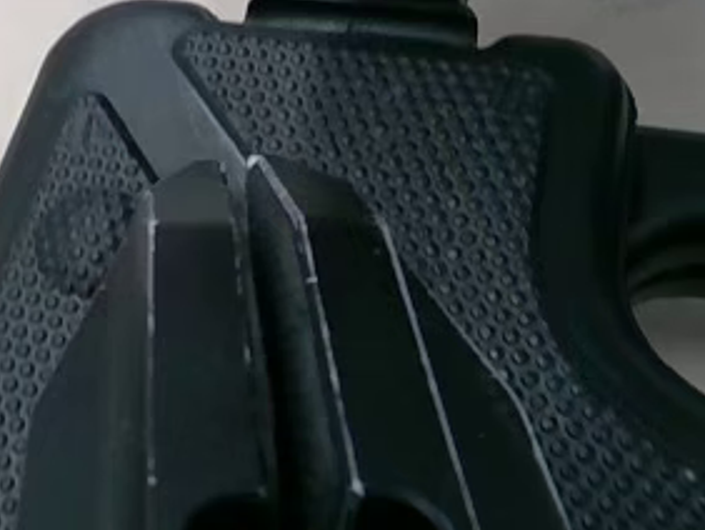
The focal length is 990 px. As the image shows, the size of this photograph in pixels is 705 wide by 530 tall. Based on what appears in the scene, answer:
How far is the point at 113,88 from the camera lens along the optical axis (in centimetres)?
11.1

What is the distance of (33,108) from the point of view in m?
0.112

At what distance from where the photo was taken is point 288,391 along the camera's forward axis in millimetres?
65

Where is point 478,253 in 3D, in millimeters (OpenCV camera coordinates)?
(12, -1, 99)

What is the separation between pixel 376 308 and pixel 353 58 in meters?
0.047

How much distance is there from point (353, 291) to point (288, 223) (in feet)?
0.047

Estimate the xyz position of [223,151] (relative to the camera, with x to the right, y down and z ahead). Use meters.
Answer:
(-0.014, -0.013, 0.105)

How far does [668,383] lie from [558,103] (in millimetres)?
32

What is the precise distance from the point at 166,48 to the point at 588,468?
2.53 inches

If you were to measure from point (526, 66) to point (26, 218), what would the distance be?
0.058 metres

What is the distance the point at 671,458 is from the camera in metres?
0.090

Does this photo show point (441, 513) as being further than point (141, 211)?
No

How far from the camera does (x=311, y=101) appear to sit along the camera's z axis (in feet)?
0.357

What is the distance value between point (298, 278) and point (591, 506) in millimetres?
33

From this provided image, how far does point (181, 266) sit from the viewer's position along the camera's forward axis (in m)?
0.072

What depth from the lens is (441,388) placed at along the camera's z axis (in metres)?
0.068

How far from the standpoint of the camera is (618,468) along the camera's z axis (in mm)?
88

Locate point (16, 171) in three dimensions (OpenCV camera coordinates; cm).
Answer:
(-3.9, -1.1, 10.8)

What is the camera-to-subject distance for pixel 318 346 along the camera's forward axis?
66mm
